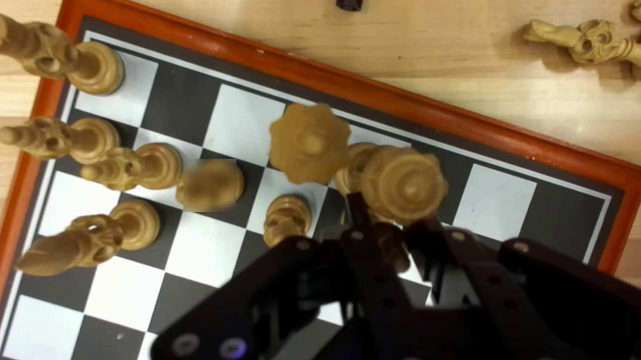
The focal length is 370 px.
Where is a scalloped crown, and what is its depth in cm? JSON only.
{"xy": [310, 142], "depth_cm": 9.6}
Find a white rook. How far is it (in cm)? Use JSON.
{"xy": [404, 185], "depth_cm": 12.6}
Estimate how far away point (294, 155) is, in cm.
10.7
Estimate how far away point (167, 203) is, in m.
0.222
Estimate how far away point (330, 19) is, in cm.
23.6
